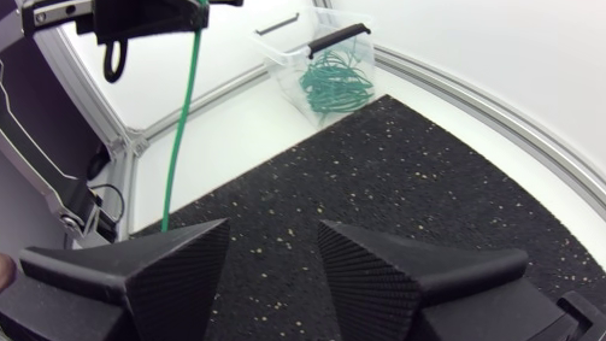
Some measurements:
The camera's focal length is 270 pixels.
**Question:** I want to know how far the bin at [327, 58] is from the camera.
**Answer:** Roughly 46.0 cm from the viewpoint.

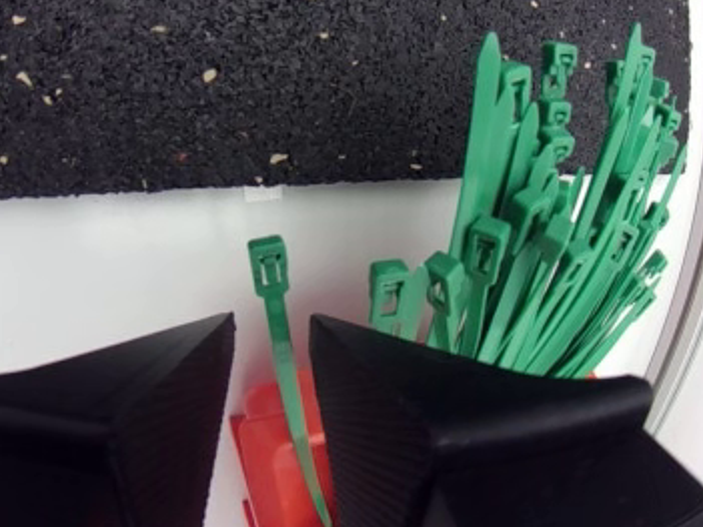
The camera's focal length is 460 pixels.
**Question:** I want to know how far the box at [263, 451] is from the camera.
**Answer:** Roughly 12.8 cm from the viewpoint.

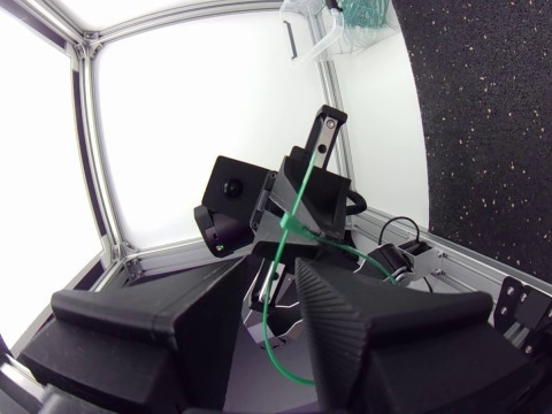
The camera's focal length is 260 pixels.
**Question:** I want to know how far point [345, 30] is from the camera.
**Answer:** Roughly 39.5 cm from the viewpoint.

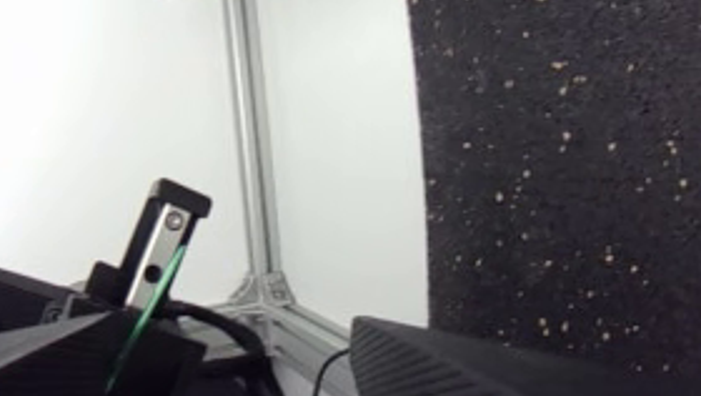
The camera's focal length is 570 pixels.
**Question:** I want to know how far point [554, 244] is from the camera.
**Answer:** Roughly 41.3 cm from the viewpoint.

